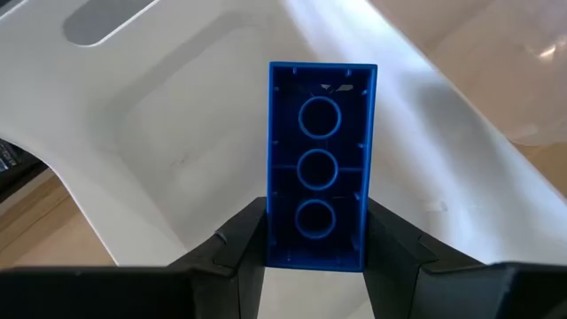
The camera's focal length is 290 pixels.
Planning a pinch grasp on the blue block: how wide is it? about 1.2 inches
Estimate the camera's range to the blue block. about 3.5 inches
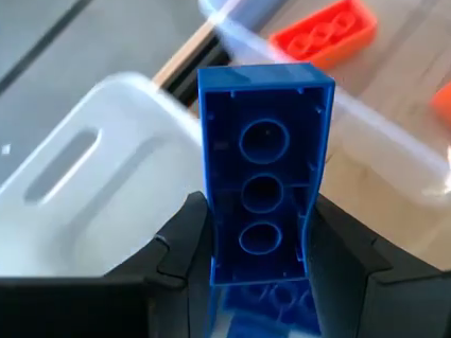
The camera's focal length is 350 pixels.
Planning a pinch grasp on the orange block at [335, 32]: how wide is it? about 1.4 inches
Estimate the camera's range to the orange block at [335, 32]. about 9.0 inches
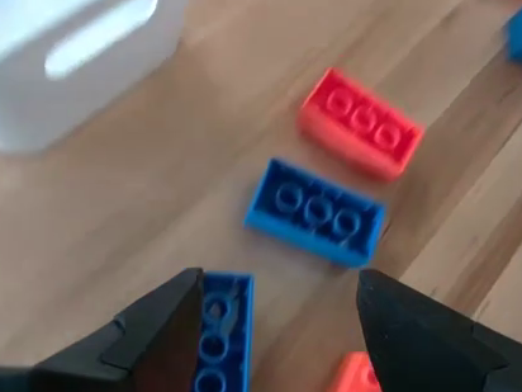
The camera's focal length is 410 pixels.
Planning a pinch grasp on the red block at [350, 121]: how wide is it? about 1.5 inches
Estimate the camera's range to the glossy blue studded brick at [219, 390]. about 6.8 inches
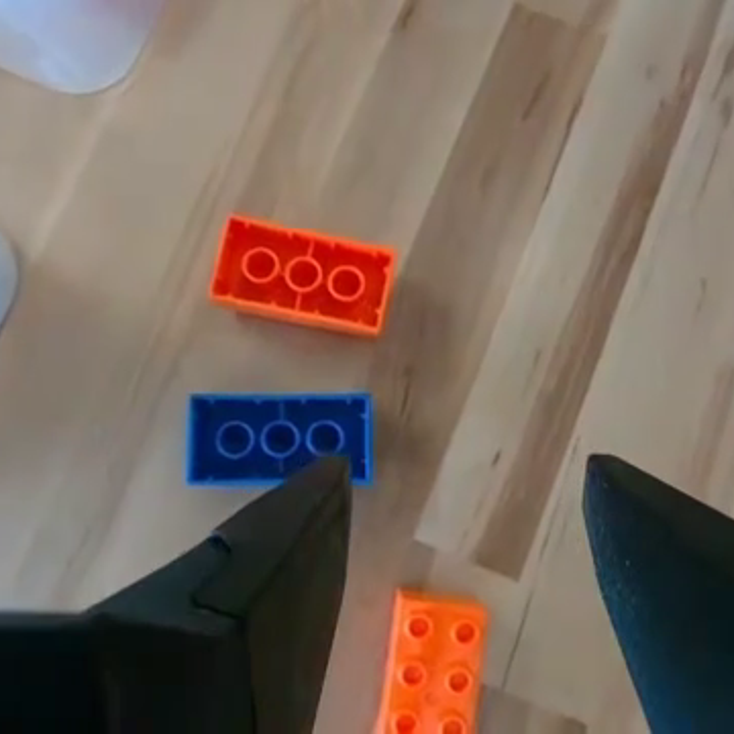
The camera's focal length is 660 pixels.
Estimate the camera's range to the orange block at [298, 276]. about 9.8 inches
